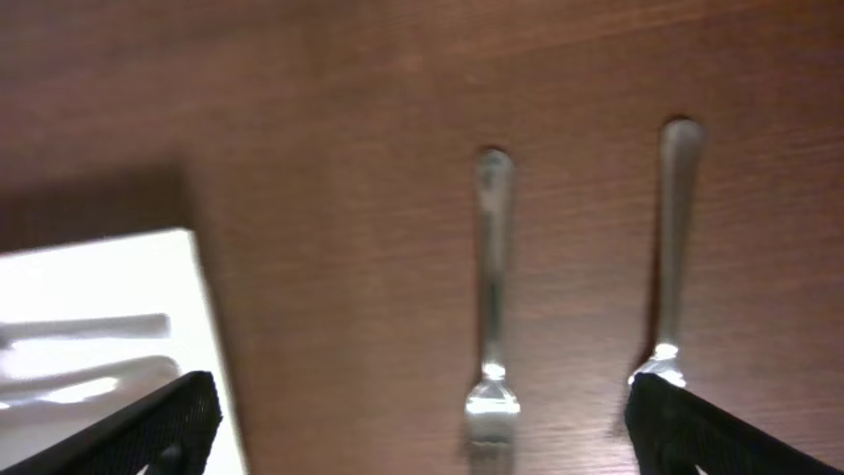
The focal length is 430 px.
<question>Which direction, left or right, aligns the end effector with the metal handle at pixel (496, 170)?</question>
<answer>right</answer>
<question>In gripper-forward terms, how far away is the metal handle at pixel (496, 170) from the tips?</question>
<answer>148 mm</answer>
